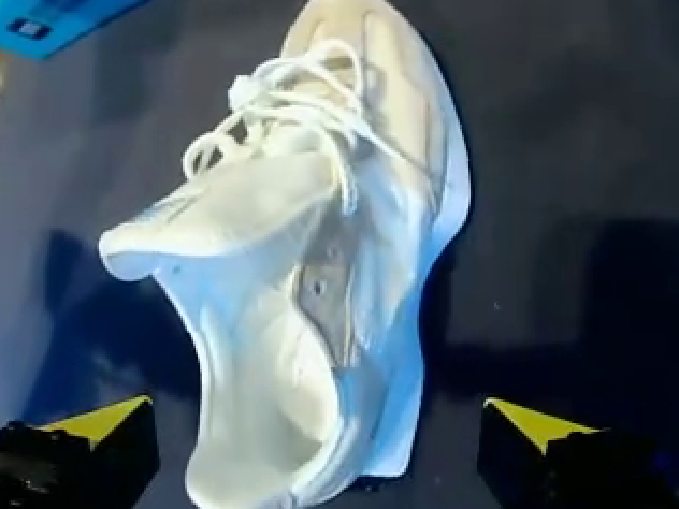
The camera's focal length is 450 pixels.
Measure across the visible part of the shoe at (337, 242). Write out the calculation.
Physical span ≈ 15.8 cm
Edges: (173, 302), (470, 194)
Apparent span = √((470 − 173)² + (302 − 194)²) = 316 px
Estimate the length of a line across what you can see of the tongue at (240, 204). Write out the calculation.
Physical span ≈ 8.5 cm
Edges: (99, 242), (332, 180)
Apparent span = √((332 − 99)² + (242 − 180)²) = 241 px
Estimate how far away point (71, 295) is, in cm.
45.8
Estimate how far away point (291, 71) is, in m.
0.196
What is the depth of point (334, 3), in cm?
21.9
